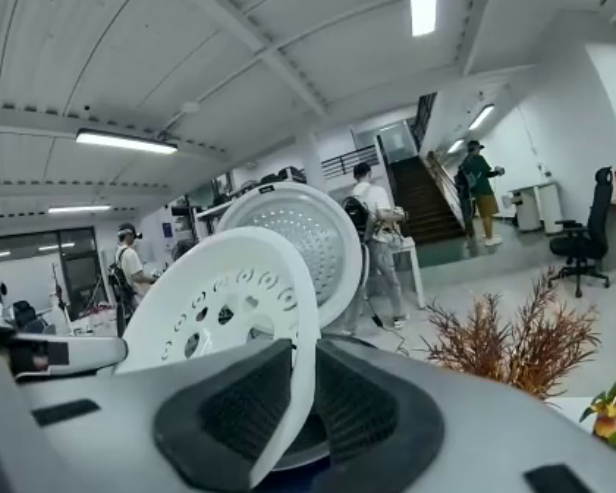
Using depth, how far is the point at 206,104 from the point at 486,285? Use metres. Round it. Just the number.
3.9
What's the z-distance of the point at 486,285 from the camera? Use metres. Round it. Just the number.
2.2
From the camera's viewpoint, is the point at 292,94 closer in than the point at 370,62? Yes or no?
No.
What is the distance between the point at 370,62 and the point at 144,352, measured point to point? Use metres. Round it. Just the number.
3.0
